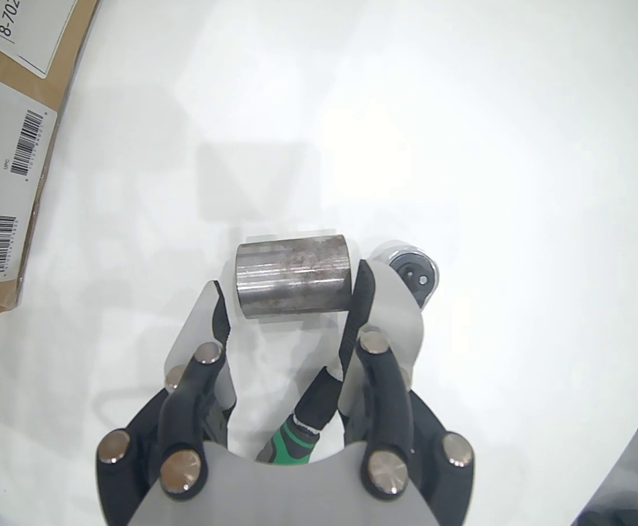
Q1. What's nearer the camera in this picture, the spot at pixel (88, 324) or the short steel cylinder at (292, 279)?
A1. The short steel cylinder at (292, 279) is closer.

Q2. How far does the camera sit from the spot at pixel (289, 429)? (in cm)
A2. 15.9 cm or so.

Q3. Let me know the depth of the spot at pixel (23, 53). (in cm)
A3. Its depth is about 10.1 cm.

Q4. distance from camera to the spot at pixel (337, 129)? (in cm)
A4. Depth: 14.6 cm.

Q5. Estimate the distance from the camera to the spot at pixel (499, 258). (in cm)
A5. The spot at pixel (499, 258) sits about 16.1 cm away.

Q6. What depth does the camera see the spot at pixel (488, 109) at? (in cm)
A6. Looks like 15.0 cm.

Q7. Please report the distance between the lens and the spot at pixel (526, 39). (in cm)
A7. 14.6 cm from the camera.

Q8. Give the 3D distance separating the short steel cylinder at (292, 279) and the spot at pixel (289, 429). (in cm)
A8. Straight line: 9.8 cm.

